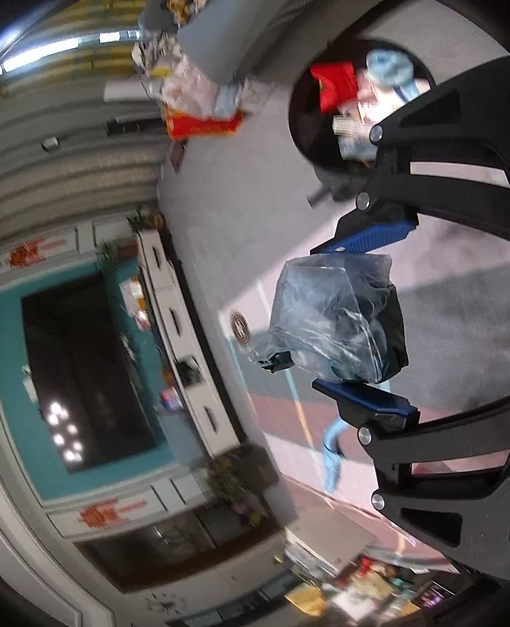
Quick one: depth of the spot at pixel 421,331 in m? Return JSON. {"answer_m": 0.23}
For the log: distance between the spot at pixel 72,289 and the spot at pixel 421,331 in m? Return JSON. {"answer_m": 2.51}
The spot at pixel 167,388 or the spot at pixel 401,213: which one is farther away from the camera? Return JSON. {"answer": "spot at pixel 167,388"}
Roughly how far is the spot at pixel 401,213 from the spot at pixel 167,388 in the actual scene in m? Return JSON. {"answer_m": 2.10}
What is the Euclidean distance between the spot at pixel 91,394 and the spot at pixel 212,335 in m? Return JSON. {"answer_m": 1.21}
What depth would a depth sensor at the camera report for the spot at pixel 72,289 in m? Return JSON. {"answer_m": 1.83}
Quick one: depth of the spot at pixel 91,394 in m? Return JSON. {"answer_m": 1.67}
